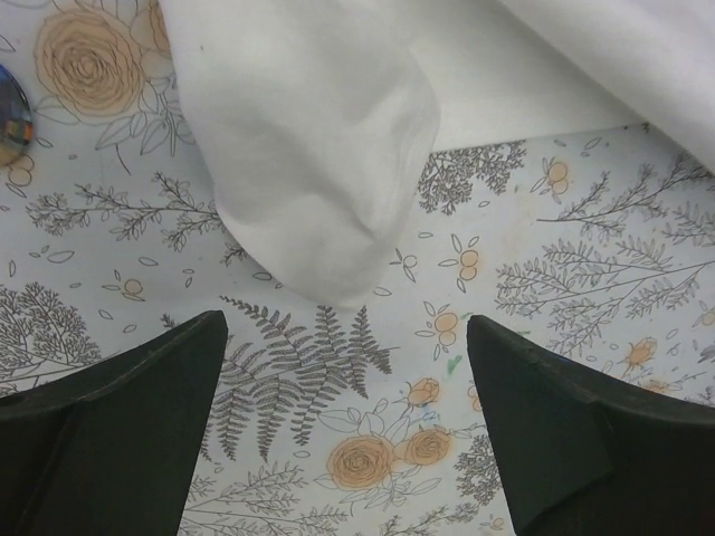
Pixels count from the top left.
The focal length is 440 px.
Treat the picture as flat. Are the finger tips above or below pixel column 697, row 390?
Above.

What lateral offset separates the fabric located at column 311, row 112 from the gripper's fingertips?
Left 1.2 centimeters.

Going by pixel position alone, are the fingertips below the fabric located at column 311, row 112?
Yes.

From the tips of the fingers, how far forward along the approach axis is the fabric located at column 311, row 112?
6.2 centimeters.

